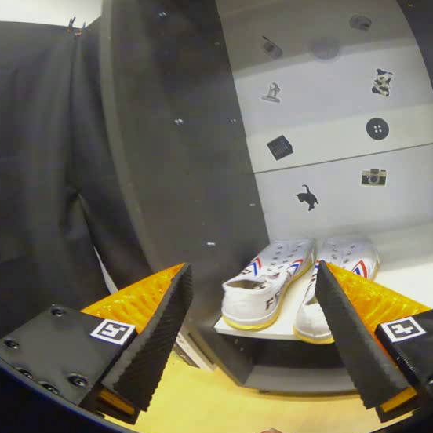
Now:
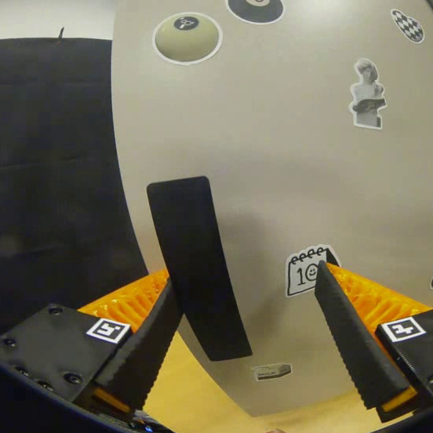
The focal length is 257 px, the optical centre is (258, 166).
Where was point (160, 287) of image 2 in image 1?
on the gripper
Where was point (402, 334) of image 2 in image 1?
on the gripper
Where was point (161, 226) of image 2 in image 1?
moved
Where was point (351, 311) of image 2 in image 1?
on the gripper
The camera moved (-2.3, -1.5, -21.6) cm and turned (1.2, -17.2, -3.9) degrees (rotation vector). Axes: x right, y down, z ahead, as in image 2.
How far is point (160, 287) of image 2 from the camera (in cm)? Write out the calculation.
Same point in image 1: it moves with the camera, so can't triangulate
Estimated depth ~ 11.0 cm
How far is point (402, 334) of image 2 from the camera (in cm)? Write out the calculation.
Same point in image 1: it moves with the camera, so can't triangulate
Estimated depth ~ 5.8 cm
